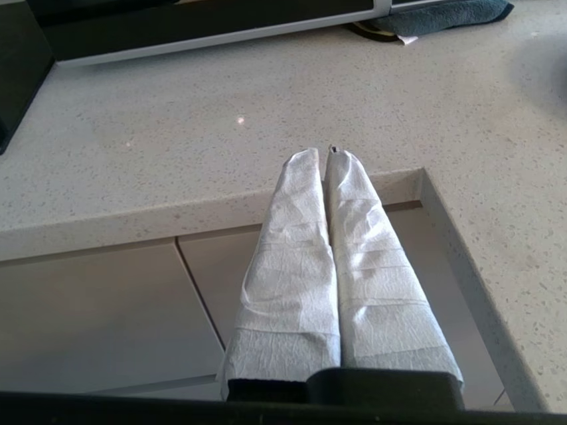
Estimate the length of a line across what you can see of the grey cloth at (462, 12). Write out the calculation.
True size ≈ 15.8 cm
Opposite edges: (380, 28), (509, 4)
Size in pixels = √((509 - 380)² + (28 - 4)²) = 131 px
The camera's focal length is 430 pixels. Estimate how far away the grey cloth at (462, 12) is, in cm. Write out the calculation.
Distance = focal length · true size / size in pixels = 430 · 15.8 / 131 = 51.9 cm
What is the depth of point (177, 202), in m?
0.353
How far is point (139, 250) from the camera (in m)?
0.374
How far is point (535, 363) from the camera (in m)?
0.233
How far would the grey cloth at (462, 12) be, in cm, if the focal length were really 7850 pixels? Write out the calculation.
Distance = focal length · true size / size in pixels = 7850 · 15.8 / 131 = 946.8 cm
